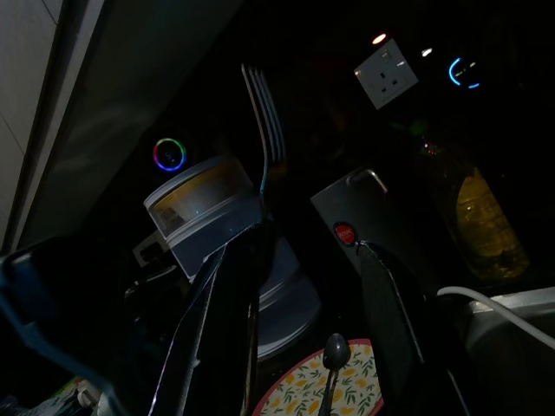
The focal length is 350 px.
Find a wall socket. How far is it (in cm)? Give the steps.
Pixel: (387, 73)
Edges: (363, 88), (406, 60)
Size in the image = sqrt((406 - 363)^2 + (88 - 60)^2) = 51 px
True size ≈ 7.9 cm
Distance = focal length * true size / size in the image = 350 * 7.9 / 51 = 54.2 cm
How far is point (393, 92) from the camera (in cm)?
57.8
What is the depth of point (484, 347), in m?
0.45
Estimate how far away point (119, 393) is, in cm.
19.1
